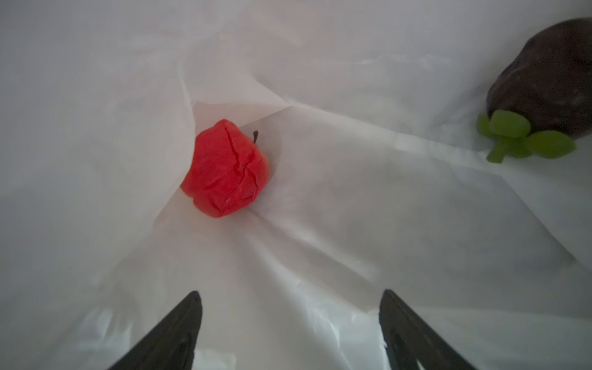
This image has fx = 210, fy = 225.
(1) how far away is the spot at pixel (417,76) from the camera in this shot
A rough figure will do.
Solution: 18 centimeters
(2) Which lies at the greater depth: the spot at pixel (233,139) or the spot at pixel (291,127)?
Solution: the spot at pixel (291,127)
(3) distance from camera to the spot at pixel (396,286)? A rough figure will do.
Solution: 15 centimeters
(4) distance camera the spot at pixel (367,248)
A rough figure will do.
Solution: 17 centimeters
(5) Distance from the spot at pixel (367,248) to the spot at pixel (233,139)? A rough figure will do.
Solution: 13 centimeters
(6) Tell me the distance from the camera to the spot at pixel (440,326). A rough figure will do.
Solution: 14 centimeters
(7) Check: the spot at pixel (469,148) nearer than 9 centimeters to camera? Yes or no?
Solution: no
